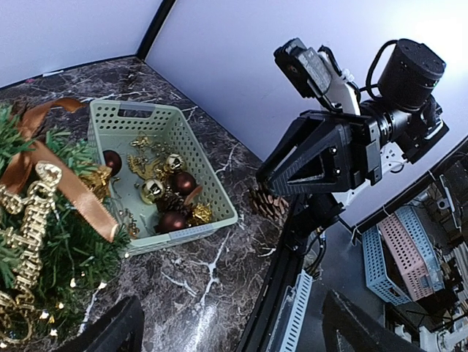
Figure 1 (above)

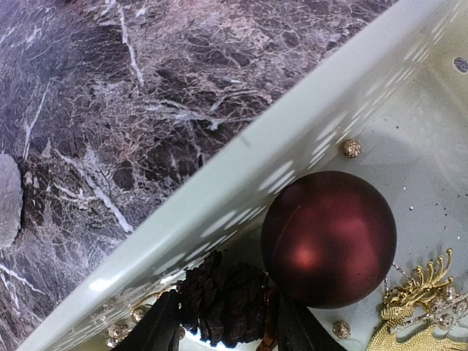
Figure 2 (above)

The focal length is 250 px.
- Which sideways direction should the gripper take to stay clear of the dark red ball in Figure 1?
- Right
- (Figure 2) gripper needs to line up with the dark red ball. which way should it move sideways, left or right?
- Right
